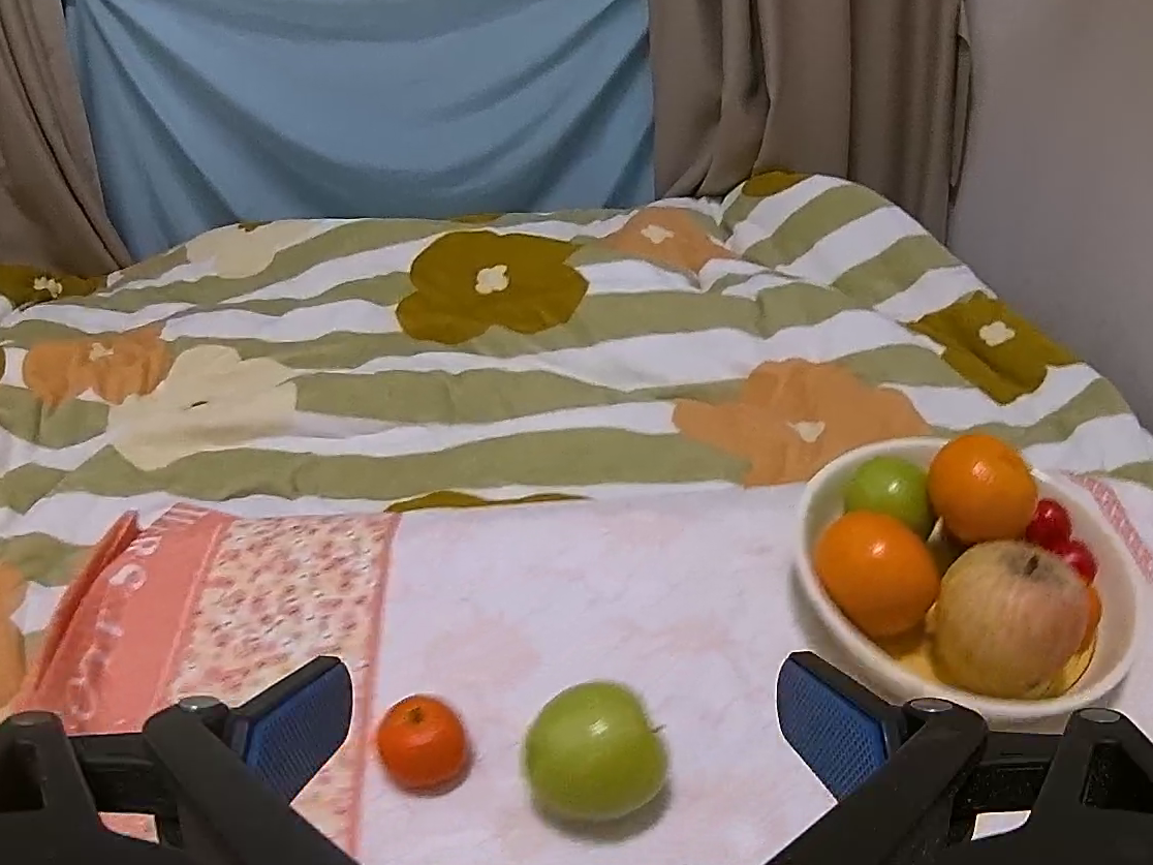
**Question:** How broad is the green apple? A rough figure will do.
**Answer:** It's about 0.05 m across.

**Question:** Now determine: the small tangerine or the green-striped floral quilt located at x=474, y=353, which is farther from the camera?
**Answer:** Farther: the green-striped floral quilt

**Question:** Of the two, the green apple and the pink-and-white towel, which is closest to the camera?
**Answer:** Closer: the green apple

